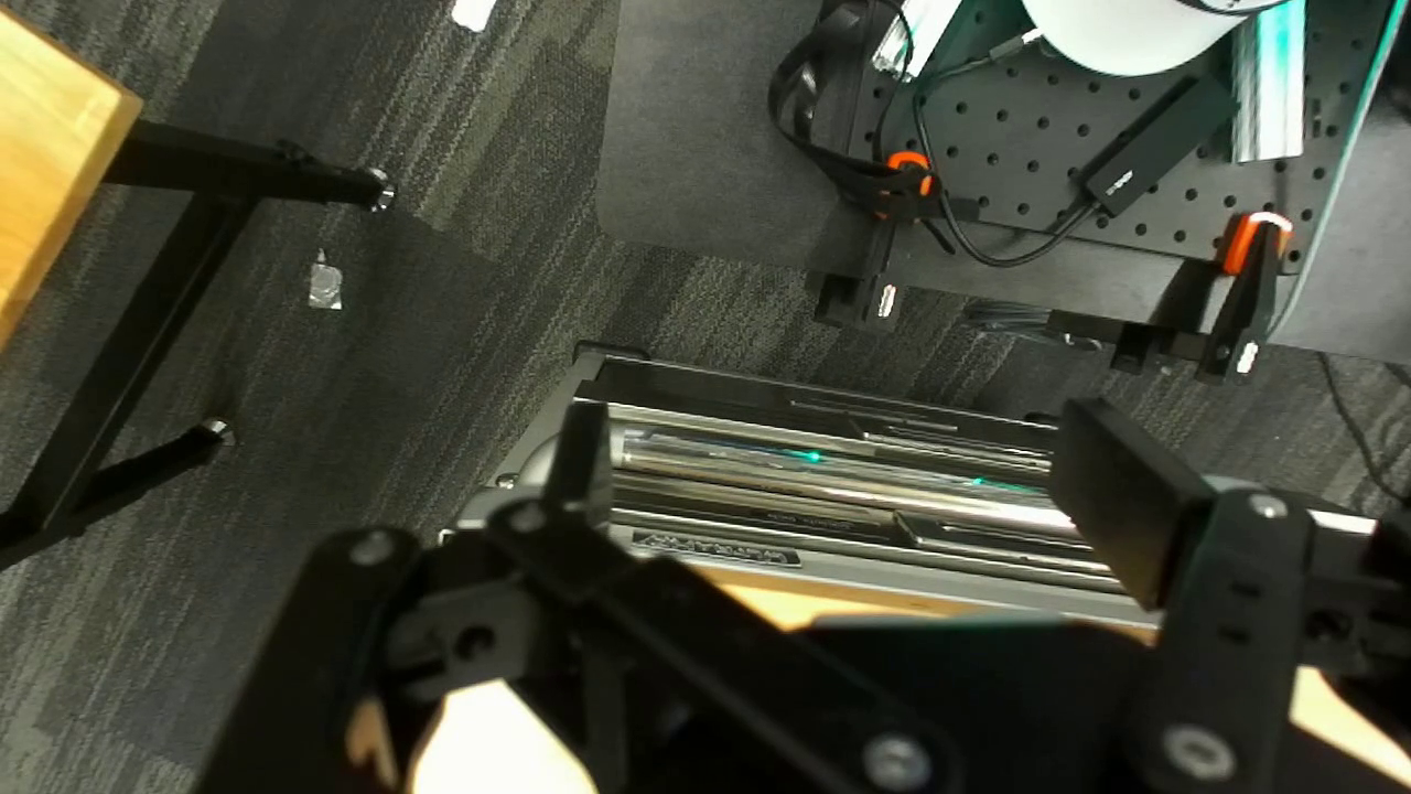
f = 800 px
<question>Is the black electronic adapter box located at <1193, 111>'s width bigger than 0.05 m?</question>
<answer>no</answer>
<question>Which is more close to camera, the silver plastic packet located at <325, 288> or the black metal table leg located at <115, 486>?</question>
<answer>the black metal table leg</answer>
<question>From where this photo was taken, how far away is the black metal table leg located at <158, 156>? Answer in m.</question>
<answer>around 0.703 m</answer>
